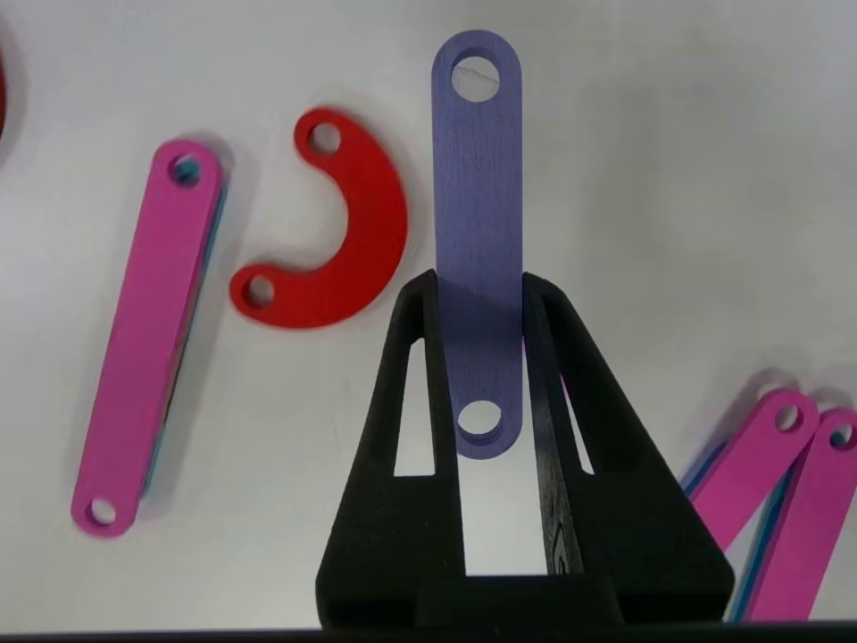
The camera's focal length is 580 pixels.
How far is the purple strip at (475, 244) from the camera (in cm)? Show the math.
Actual size ≈ 1.8 cm
Edge pixels: (435, 244), (521, 244)
Size in the image = 521 - 435 = 86 px
Distance from the camera = focal length * actual size / size in the image = 580 * 1.8 / 86 = 12.1 cm
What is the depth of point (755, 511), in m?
0.19
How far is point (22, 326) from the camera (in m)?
0.18
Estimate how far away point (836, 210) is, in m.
0.18
